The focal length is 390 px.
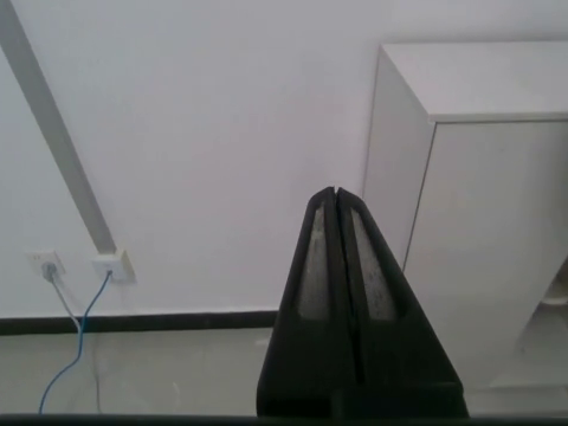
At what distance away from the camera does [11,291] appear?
0.95 m

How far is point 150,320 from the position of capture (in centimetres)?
100.1

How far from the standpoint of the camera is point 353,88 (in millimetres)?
633

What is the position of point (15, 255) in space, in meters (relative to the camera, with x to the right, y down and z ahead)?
(-0.579, 0.091, 0.868)

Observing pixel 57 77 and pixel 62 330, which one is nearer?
pixel 57 77

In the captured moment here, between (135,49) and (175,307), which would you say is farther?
(175,307)

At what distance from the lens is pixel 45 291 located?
94.6 centimetres

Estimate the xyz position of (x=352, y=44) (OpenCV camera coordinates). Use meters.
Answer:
(0.104, -0.257, 0.593)

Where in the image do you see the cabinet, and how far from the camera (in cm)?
(495, 237), 48.8 cm

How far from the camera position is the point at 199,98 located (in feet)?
2.12

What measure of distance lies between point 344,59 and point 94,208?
543 mm

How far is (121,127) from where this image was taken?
674mm

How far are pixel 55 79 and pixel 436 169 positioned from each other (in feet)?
1.91

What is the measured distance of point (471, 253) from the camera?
50.5 cm

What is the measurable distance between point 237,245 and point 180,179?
0.647 feet

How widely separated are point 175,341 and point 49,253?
363 mm

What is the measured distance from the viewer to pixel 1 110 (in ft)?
2.16

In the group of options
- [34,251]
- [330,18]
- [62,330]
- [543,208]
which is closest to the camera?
[543,208]
